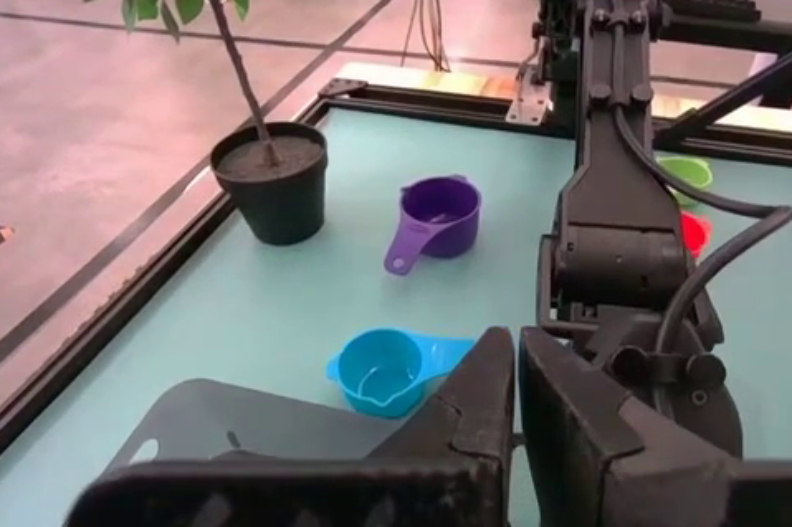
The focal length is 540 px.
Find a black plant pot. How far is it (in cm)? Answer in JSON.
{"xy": [275, 192], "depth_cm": 52.9}
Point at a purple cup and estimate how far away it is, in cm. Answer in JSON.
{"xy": [437, 228], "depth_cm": 53.3}
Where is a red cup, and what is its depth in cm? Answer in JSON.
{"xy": [701, 227], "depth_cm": 54.2}
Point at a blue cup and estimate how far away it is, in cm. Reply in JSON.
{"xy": [389, 359], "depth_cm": 45.6}
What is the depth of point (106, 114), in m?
2.628
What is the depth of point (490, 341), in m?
0.097
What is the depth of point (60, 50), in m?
3.198
